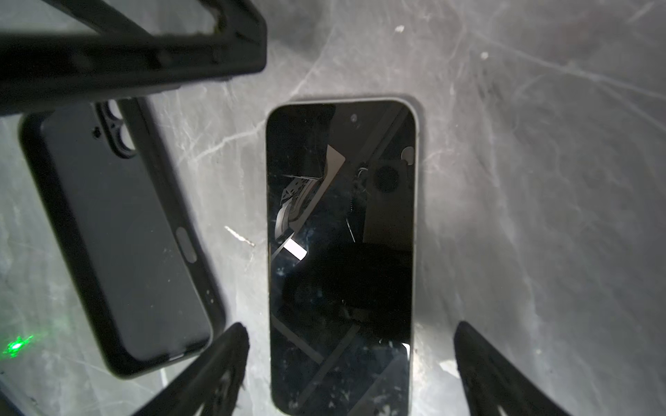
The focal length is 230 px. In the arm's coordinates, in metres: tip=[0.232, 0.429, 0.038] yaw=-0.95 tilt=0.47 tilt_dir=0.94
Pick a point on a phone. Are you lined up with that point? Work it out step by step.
Phone: pixel (340, 252)
Spot straight below the gripper: (352, 306)
Offset right in the picture ≈ -0.006 m
Offset up in the picture ≈ 0.025 m
Picture right, in the arm's axes = (cos(yaw), sin(yaw)) = (cos(-0.95), sin(-0.95)) = (0.582, -0.813)
Picture up, in the arm's axes = (-sin(yaw), cos(yaw)) = (0.813, 0.582)
Move = offset right · picture right + offset up · picture up = -0.006 · (0.582, -0.813) + 0.025 · (0.813, 0.582) = (0.017, 0.019) m
Goal = tip + move = (0.232, 0.429) + (0.017, 0.019) = (0.249, 0.448) m
Length of the move = √(0.017² + 0.019²) = 0.025 m
Lined up (within 0.02 m)? 0.025 ≥ 0.02, so no
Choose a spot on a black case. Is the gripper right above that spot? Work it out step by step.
Black case: pixel (119, 234)
Spot straight below the gripper: (352, 306)
Offset right in the picture ≈ -0.137 m
Offset up in the picture ≈ 0.033 m
Picture right, in the arm's axes = (cos(yaw), sin(yaw)) = (cos(-0.95), sin(-0.95)) = (0.582, -0.813)
Picture up, in the arm's axes = (-sin(yaw), cos(yaw)) = (0.813, 0.582)
Move = offset right · picture right + offset up · picture up = -0.137 · (0.582, -0.813) + 0.033 · (0.813, 0.582) = (-0.053, 0.131) m
Goal = tip + move = (0.232, 0.429) + (-0.053, 0.131) = (0.179, 0.560) m
Length of the move = √((-0.053)² + 0.131²) = 0.141 m
Lined up (within 0.02 m)? 0.141 ≥ 0.02, so no
